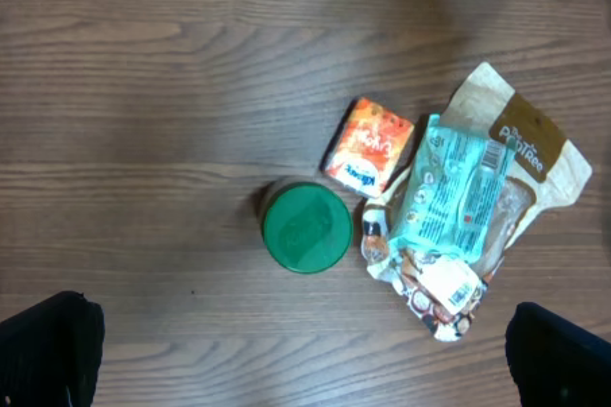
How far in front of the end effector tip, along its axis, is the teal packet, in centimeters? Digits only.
26.5
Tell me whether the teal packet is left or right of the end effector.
right
